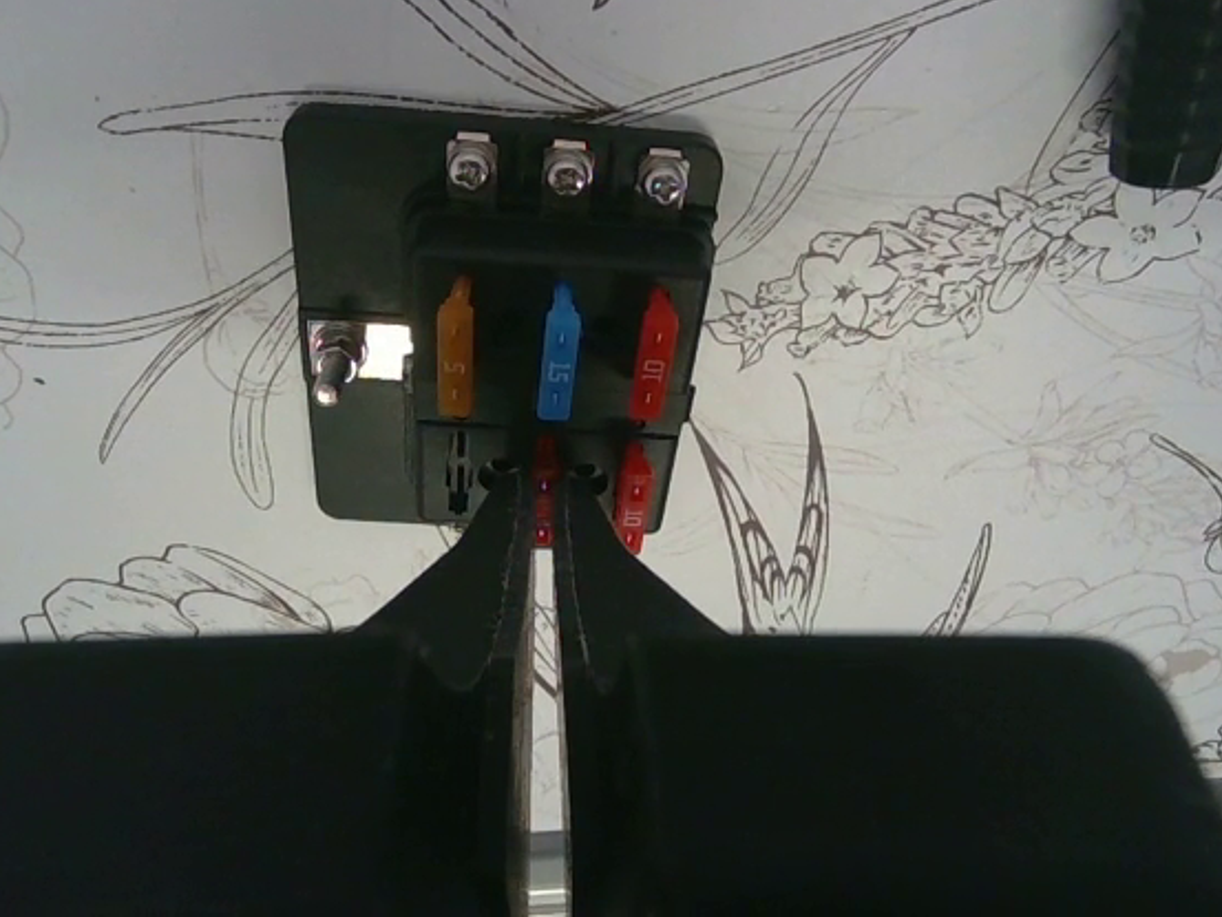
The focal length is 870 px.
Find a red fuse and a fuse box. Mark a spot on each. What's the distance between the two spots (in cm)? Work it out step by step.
Red fuse: at (659, 319), depth ≈ 13.2 cm
Fuse box: at (502, 270), depth ≈ 13.4 cm
Offset in the image plane ≈ 2.5 cm
Depth offset = 13.4 - 13.2 = 0.2 cm
Distance = √(offset in the image plane² + depth offset²) = √(2.5² + 0.2²) = 2.5 cm
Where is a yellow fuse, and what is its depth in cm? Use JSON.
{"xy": [454, 319], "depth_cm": 13.2}
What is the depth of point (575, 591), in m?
0.092
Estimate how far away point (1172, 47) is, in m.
0.118
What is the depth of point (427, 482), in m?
0.160
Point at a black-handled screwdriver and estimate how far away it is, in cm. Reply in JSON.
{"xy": [1189, 34], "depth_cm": 11.6}
